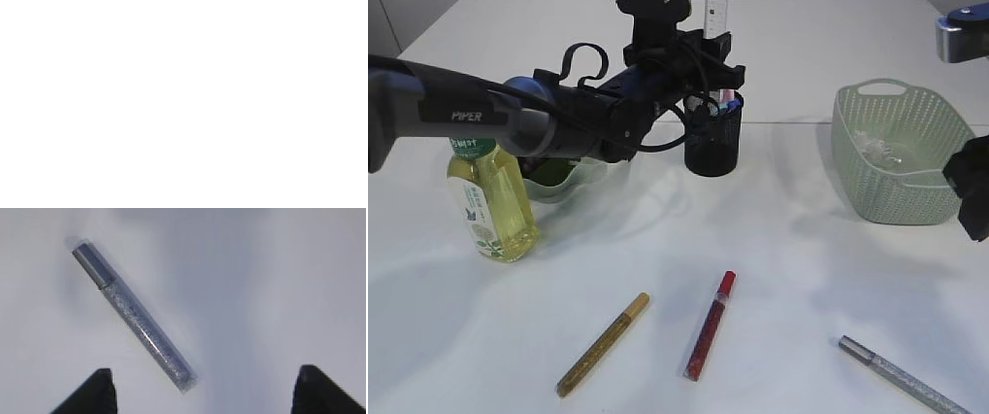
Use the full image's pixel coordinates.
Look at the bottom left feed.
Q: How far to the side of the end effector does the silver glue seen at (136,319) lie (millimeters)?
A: 44 mm to the left.
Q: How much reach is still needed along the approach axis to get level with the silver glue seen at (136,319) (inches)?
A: 6.6 in.
